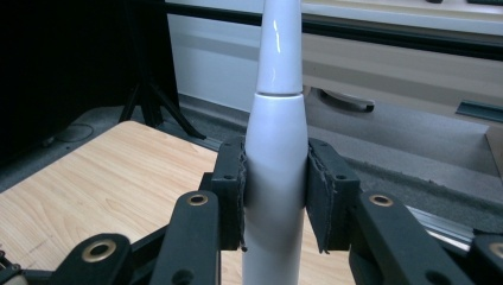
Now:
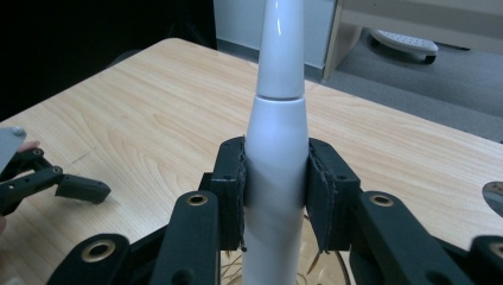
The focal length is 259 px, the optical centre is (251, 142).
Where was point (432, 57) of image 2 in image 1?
[371, 107]
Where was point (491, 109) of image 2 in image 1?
[421, 151]
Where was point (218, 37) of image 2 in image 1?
[182, 92]
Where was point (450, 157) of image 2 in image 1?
hidden
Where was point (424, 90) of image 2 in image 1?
[366, 136]
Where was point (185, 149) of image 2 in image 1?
[130, 231]
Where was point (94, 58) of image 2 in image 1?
[58, 119]
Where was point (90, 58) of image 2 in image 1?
[54, 119]
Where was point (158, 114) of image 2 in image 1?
[110, 199]
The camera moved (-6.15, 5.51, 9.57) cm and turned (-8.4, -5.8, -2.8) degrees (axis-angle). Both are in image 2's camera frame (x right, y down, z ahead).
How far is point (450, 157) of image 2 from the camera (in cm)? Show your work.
Same point in image 1: hidden, so can't triangulate
Depth ≈ 28.1 cm
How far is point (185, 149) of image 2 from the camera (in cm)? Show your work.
Same point in image 1: (130, 231)
Lens distortion: small
Corrected for the turn = (130, 231) rotated by (8.4, 5.8, 2.8) degrees = (161, 183)
Parallax in y = 183 − 149 = 34 px
Pixels from centre = 183 − 142 = 41 px
Depth = (focal length × move down − pixels from centre × move ahead) / parallax = (259 × 5.51 − 41 × 9.57) / 34 = (1427.09 − 392.37) / 34 = 1034.72 / 34 = 30.4 cm
